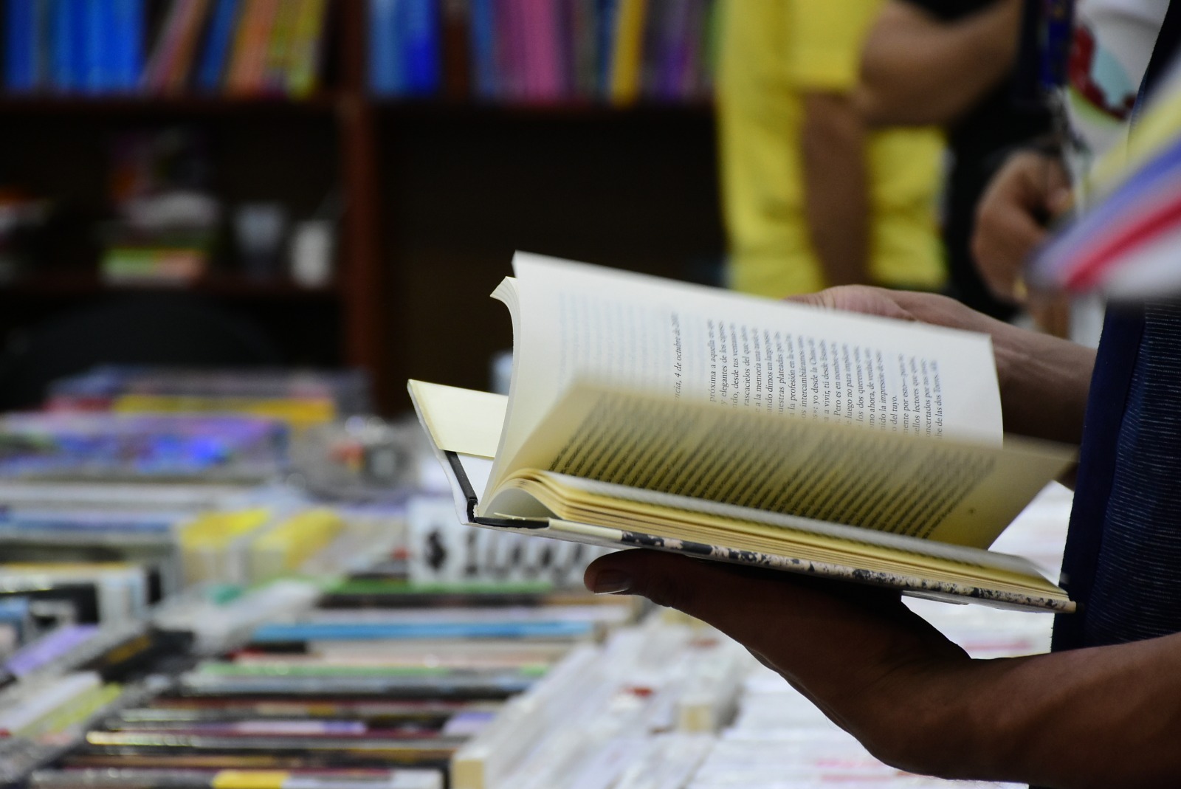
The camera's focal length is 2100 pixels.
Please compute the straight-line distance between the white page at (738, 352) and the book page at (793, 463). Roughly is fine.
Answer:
Roughly 0.05 m
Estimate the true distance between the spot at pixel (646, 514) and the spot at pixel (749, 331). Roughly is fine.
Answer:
Roughly 0.11 m
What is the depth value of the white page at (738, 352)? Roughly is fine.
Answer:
Roughly 0.82 m
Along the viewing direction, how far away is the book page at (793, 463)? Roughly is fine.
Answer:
Roughly 0.79 m
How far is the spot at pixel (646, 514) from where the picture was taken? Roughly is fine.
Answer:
Roughly 0.75 m
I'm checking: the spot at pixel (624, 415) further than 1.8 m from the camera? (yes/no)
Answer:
No
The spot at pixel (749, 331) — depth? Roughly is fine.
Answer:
Roughly 0.83 m
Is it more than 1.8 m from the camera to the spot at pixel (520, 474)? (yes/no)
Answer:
No
